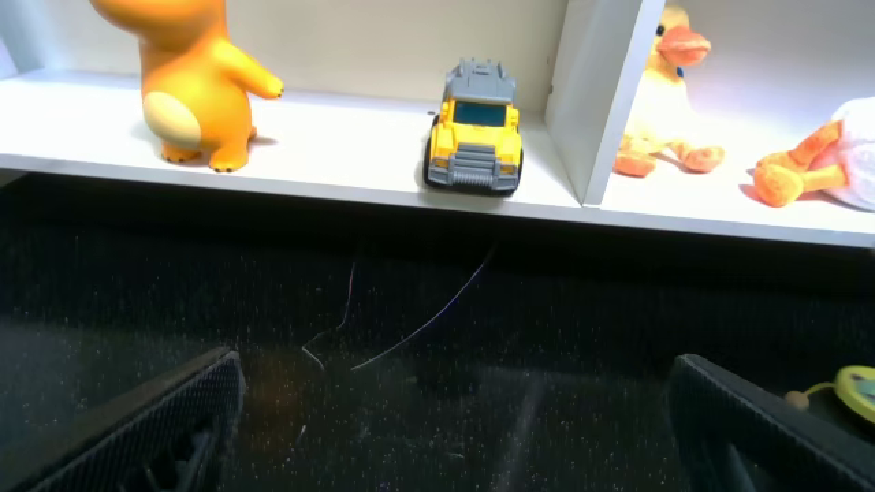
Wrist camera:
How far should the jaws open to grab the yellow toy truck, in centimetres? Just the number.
5.3
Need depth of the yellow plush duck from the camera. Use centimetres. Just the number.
33.4
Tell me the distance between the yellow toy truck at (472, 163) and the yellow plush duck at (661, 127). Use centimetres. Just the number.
16.5
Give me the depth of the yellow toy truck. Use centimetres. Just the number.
27.5
